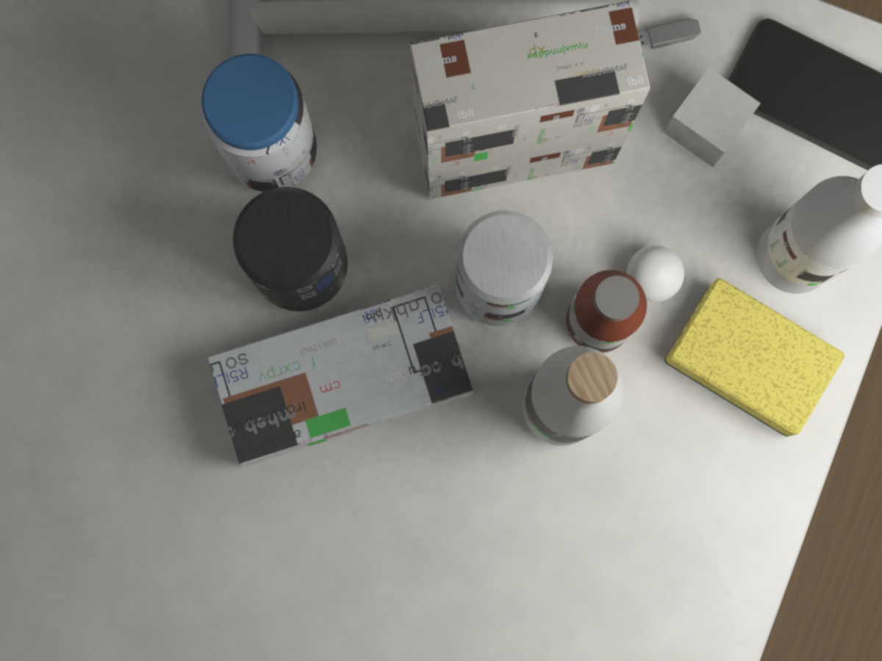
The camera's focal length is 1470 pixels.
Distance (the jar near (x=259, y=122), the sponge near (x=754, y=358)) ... 15.8 inches
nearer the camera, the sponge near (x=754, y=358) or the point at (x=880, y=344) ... the sponge near (x=754, y=358)
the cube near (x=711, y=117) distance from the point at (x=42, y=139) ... 20.2 inches
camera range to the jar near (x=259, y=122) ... 39.5 inches
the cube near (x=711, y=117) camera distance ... 43.2 inches
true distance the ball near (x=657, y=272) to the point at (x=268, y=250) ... 11.3 inches
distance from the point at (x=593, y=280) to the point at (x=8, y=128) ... 18.6 inches
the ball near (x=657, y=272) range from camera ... 42.7 inches
